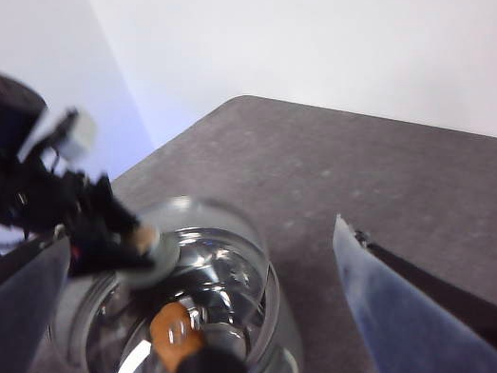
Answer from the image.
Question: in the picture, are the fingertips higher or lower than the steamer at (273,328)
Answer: higher

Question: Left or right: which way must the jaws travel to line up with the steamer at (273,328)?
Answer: right

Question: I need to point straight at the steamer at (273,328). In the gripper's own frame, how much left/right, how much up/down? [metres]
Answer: right: 0.064; down: 0.222

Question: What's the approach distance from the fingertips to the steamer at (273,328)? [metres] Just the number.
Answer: 0.197

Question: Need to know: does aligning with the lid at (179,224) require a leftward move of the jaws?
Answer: yes

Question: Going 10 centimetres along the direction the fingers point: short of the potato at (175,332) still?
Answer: yes

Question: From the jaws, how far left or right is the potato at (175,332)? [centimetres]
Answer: left: 3.1

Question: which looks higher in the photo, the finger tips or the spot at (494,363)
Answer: the finger tips

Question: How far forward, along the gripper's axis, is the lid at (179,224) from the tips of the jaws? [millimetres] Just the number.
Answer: 354

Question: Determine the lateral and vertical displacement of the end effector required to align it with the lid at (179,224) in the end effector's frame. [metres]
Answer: left: 0.031; down: 0.203

